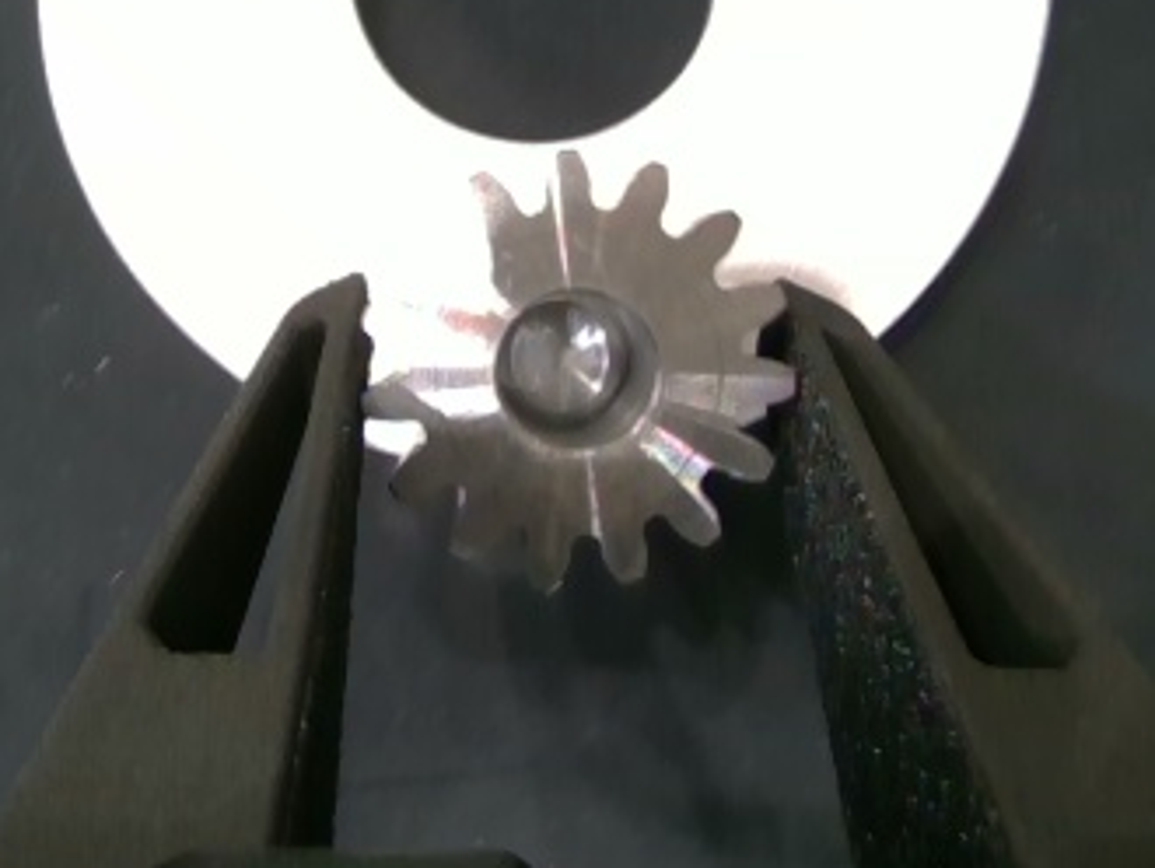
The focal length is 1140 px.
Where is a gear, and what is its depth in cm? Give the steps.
Position in the image: (589, 400)
Edge pixels: (467, 312), (773, 467)
Size in the image = sqrt((773 - 467)**2 + (467 - 312)**2) = 343 px
Real size ~ 3.4 cm
Depth = focal length * real size / size in the image = 1140 * 3.4 / 343 = 11.3 cm
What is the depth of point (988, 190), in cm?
15.1
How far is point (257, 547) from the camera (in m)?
0.094
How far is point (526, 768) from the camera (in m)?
0.164
